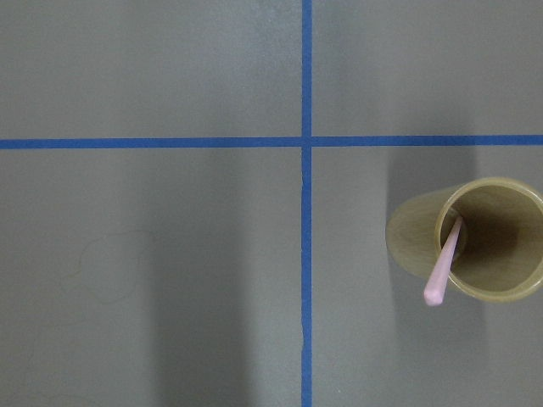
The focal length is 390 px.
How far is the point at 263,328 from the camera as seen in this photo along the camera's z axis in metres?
0.380

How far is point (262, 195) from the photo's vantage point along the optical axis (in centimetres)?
38.6

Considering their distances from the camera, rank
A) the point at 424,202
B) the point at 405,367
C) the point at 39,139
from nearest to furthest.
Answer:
the point at 424,202 → the point at 405,367 → the point at 39,139

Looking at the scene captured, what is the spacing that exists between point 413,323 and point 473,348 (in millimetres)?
61

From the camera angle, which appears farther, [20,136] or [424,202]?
[20,136]

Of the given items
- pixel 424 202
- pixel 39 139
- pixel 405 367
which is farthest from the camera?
pixel 39 139

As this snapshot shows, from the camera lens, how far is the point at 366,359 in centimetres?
37.5

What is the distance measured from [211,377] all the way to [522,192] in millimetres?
310

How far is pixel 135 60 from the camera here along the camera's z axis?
397mm

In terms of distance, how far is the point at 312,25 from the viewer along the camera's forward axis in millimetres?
392

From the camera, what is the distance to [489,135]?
0.380 metres

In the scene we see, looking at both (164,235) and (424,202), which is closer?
(424,202)

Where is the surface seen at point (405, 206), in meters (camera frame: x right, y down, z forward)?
(0.121, 0.004, 0.358)

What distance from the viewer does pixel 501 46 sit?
1.257 feet

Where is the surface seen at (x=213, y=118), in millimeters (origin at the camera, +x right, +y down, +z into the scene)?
(-59, -84, 392)

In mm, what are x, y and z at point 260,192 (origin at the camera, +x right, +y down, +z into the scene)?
(-12, -10, 387)

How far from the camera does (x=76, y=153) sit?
39.6 centimetres

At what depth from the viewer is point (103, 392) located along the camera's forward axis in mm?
385

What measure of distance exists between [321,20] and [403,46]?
85 millimetres

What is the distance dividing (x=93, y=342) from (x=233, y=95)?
0.282 meters

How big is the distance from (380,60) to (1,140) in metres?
0.392

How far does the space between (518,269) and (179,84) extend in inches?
13.20

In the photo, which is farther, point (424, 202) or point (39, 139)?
point (39, 139)
